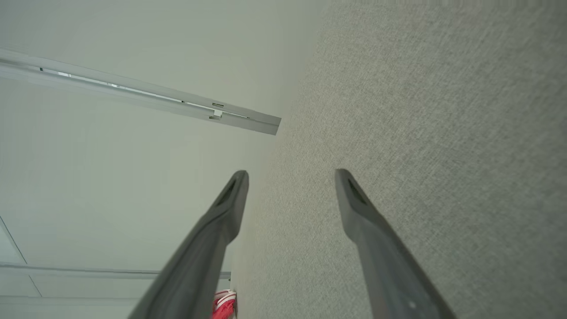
The picture puts the garment at pixel [223, 304] at a depth of 0.50 m.
The surface at [310, 102] lies at roughly 0.30 m from the camera.
In camera coordinates, the surface at [122, 243] has a depth of 0.90 m.
The distance between the camera and the surface at [204, 162] comes out to 0.81 m.
The surface at [330, 197] has a depth from the camera of 0.21 m.
